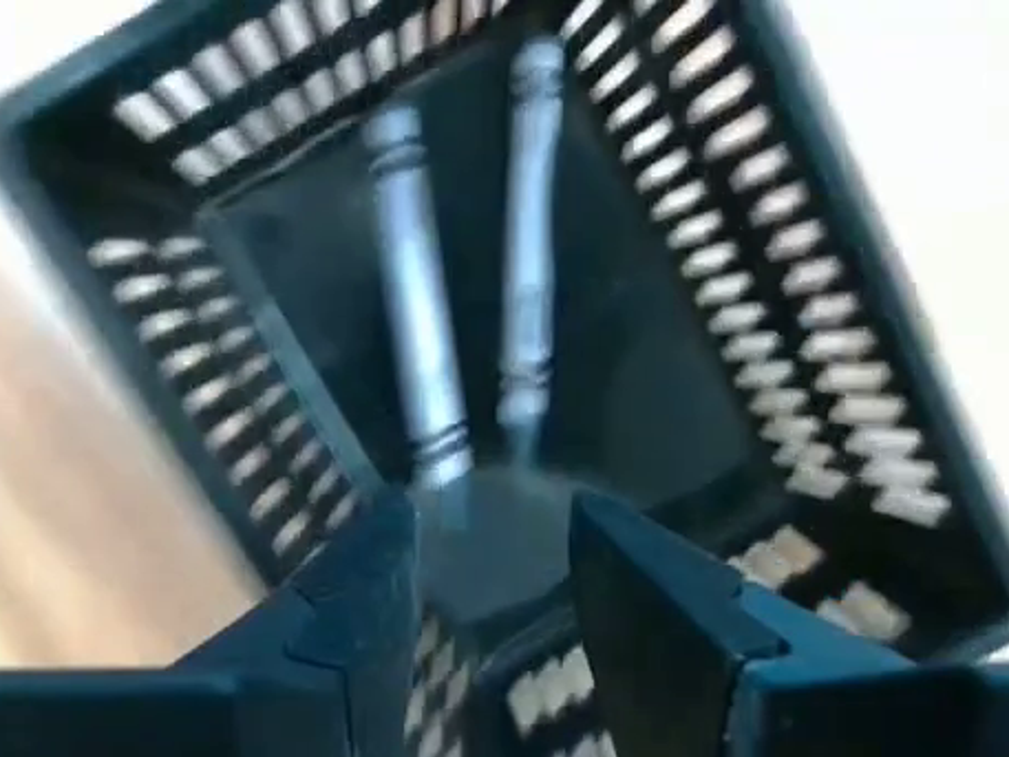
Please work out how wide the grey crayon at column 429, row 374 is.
12 mm
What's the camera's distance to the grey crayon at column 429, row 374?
155 mm
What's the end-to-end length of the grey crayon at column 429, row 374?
82 mm
